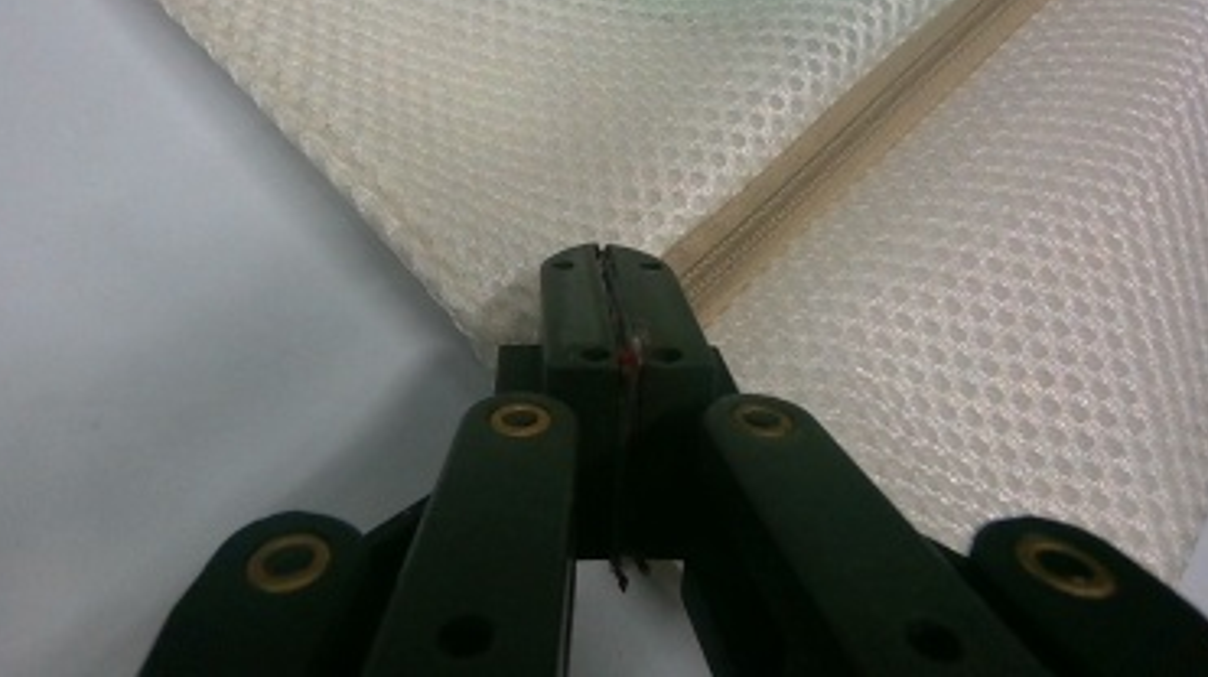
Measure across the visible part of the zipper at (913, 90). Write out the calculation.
Physical span ≈ 1.3 cm
Endpoints: (884, 59), (931, 109)
Apparent span = √((931 - 884)² + (109 - 59)²) = 69 px
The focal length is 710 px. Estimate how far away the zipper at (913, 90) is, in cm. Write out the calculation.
Distance = focal length × physical span / apparent span = 710 × 1.3 / 69 = 13.4 cm
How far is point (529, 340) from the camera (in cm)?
9.5
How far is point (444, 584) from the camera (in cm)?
5.2
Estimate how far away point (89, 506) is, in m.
0.096
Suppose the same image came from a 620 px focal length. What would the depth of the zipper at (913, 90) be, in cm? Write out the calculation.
Distance = focal length × physical span / apparent span = 620 × 1.3 / 69 = 11.7 cm
